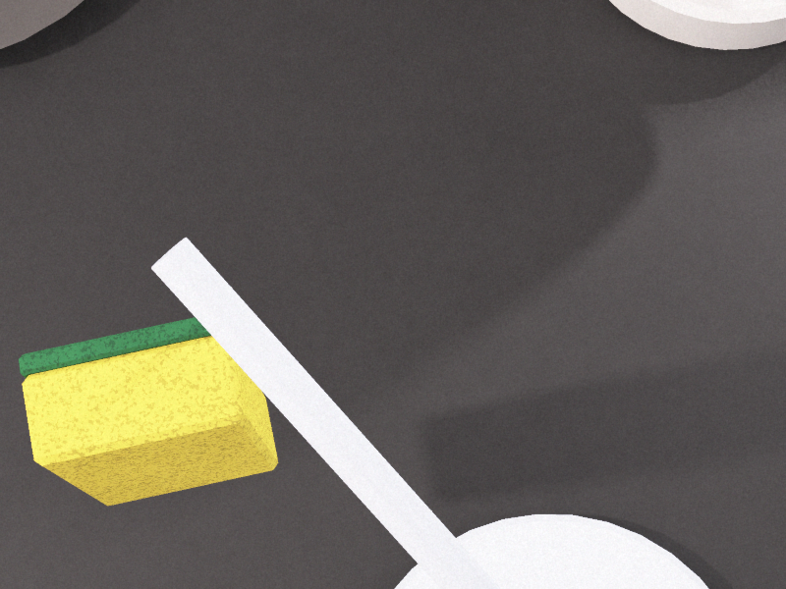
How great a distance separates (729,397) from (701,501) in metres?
0.04

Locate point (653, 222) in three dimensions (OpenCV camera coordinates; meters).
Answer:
(0.108, -0.030, 0.678)

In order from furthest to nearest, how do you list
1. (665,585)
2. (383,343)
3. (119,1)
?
(119,1)
(383,343)
(665,585)

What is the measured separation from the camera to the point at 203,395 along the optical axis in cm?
45.5

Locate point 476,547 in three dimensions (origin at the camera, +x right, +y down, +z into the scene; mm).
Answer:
(32, 98, 633)

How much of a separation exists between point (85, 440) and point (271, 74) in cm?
28.5

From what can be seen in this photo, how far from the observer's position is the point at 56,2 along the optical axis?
27.29 inches

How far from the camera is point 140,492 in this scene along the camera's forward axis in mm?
527

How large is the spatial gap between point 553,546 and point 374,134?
7.43 inches

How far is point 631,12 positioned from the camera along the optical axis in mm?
692

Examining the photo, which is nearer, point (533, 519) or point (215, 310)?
point (215, 310)

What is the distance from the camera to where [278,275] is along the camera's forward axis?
67.9cm

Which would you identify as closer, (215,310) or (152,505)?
(215,310)

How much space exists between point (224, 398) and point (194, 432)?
1.3 cm

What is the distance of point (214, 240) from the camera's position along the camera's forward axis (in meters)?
0.68

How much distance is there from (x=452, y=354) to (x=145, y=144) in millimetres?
159

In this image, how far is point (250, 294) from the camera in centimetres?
67.7

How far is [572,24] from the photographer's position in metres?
0.70

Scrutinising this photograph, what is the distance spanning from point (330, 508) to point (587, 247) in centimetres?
15.0

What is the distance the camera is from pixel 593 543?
0.63m

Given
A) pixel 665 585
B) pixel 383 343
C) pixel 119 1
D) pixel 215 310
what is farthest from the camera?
pixel 119 1

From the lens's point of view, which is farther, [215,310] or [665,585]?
[665,585]

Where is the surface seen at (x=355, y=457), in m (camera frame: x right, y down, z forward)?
(-0.010, 0.042, 0.425)
